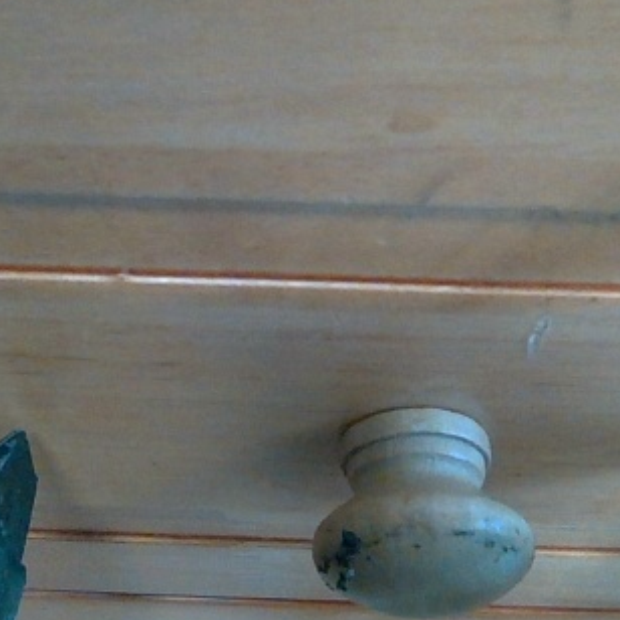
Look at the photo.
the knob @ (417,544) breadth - 0.8 in
